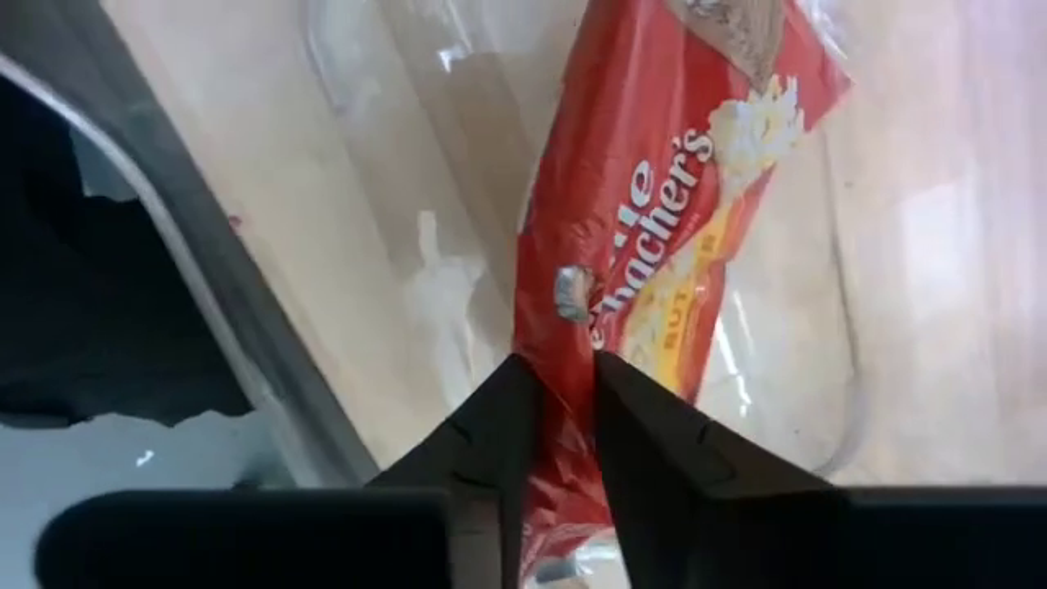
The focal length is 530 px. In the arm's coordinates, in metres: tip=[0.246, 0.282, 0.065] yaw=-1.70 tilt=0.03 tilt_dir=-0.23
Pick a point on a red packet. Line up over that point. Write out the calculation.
Red packet: at (656, 246)
Spot straight below the gripper: (573, 380)
Offset right in the image ≈ 0.015 m
Offset up in the image ≈ 0.028 m
Image right, in the arm's axes = (cos(yaw), sin(yaw)) = (cos(-1.70), sin(-1.70)) = (-0.129, -0.992)
Image up, in the arm's axes = (-sin(yaw), cos(yaw)) = (0.992, -0.129)
Move = offset right × image right + offset up × image up = 0.015 × (-0.129, -0.992) + 0.028 × (0.992, -0.129) = (0.026, -0.018) m
New position = tip + move = (0.246, 0.282) + (0.026, -0.018) = (0.272, 0.264) m
Length of the move = √(0.026² + (-0.018)²) = 0.032 m
Lined up before moving (within 0.02 m)? 0.032 ≥ 0.02, so no
